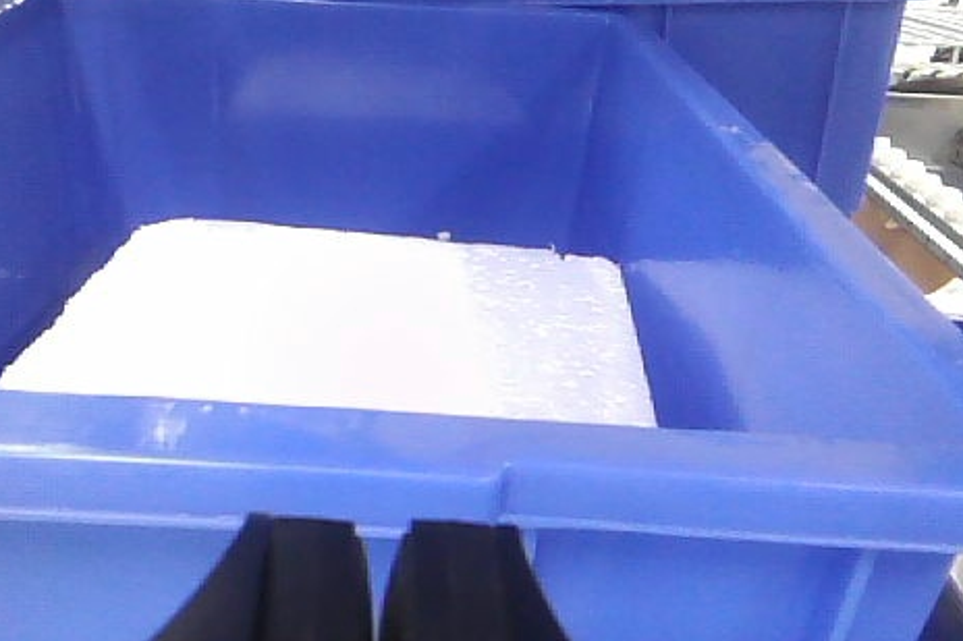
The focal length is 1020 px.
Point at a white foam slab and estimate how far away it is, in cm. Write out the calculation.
Position in the image: (333, 318)
Edge pixels: (67, 303), (635, 335)
Size in pixels = sqrt((635 - 67)^2 + (335 - 303)^2) = 569 px
True size ≈ 24.7 cm
Depth = focal length * true size / size in pixels = 1020 * 24.7 / 569 = 44.3 cm
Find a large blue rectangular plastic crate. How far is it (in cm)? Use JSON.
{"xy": [333, 471], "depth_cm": 18.1}
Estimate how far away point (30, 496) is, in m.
0.19
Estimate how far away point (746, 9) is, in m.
0.60
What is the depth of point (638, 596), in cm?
22.1
